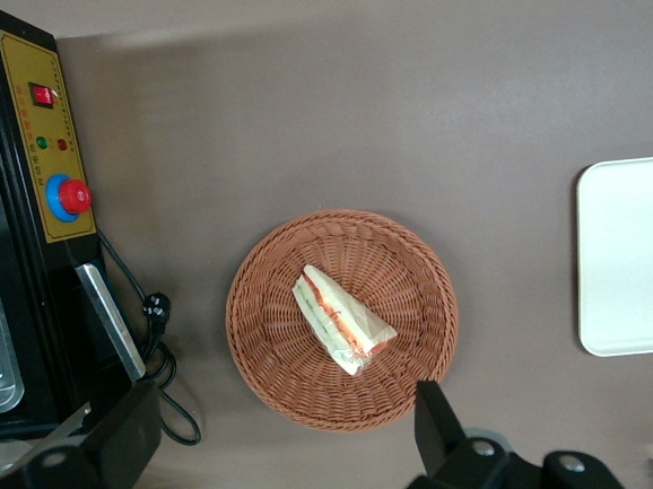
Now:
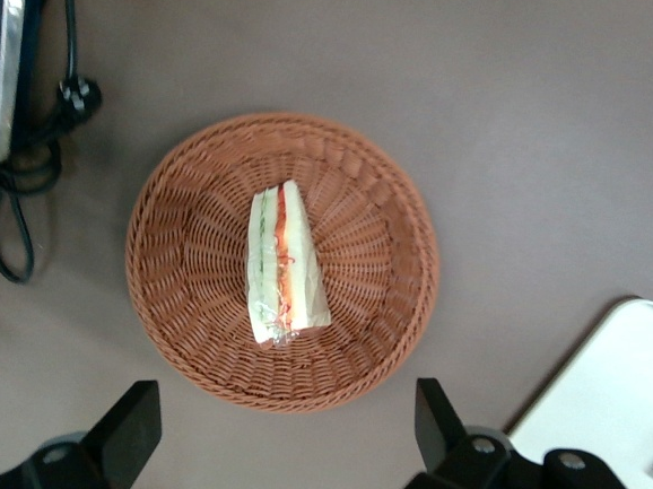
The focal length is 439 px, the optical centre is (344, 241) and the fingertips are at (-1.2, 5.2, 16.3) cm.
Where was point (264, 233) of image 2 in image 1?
[313, 308]
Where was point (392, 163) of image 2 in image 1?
[354, 212]
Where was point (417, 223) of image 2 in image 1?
[398, 234]
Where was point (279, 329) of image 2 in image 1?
[359, 358]
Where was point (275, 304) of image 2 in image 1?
[346, 345]
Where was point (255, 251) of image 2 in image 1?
[315, 322]
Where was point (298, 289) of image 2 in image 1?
[353, 327]
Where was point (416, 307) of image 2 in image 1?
[438, 285]
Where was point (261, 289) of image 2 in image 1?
[333, 342]
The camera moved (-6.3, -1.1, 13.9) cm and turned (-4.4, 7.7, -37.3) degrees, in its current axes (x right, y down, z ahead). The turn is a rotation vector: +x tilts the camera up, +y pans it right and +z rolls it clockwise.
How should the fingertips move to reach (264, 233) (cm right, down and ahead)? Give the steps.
In image 1: (313, 308)
Lens distortion: small
Corrected for the turn = (313, 308) rotated by (4.4, -7.7, 37.3) degrees = (233, 226)
Parallax in x = 233 - 264 = -31 px
Pixels from centre = 233 - 344 = -111 px
Depth = (focal length * move right - pixels from centre * move ahead) / parallax = (439 * (-6.3) - (-111) * 13.9) / (-31) = (-2765.7 - (-1542.9)) / (-31) = -1222.8 / (-31) = 39.4 cm
Right of the camera = (x - centre x) * depth / focal length = (264 - 344) * 39.4 / 439 = -7.2 cm
Down from the camera = (y - centre y) * depth / focal length = (233 - 241) * 39.4 / 439 = -0.7 cm
From the fingertips = (right, down, depth) - fingertips = (-7.2, -0.7, 39.4) - (-1.2, 5.2, 16.3) = (-6.0, -5.9, 23.1) cm
Would the fingertips close on that exact spot? no
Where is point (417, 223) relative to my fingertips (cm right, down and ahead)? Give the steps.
In image 1: (398, 234)
Lens distortion: small
Corrected for the turn = (398, 234) rotated by (4.4, -7.7, 37.3) degrees = (347, 218)
Parallax in x = 347 - 417 = -70 px
Pixels from centre = 347 - 344 = 3 px
Depth = (focal length * move right - pixels from centre * move ahead) / parallax = (439 * (-6.3) - 3 * 13.9) / (-70) = (-2765.7 - 41.7) / (-70) = -2807.4 / (-70) = 40.1 cm
Right of the camera = (x - centre x) * depth / focal length = (417 - 344) * 40.1 / 439 = 6.7 cm
Down from the camera = (y - centre y) * depth / focal length = (223 - 241) * 40.1 / 439 = -1.6 cm
From the fingertips = (right, down, depth) - fingertips = (6.7, -1.6, 40.1) - (-1.2, 5.2, 16.3) = (7.9, -6.8, 23.8) cm
Would the fingertips close on that exact spot? no
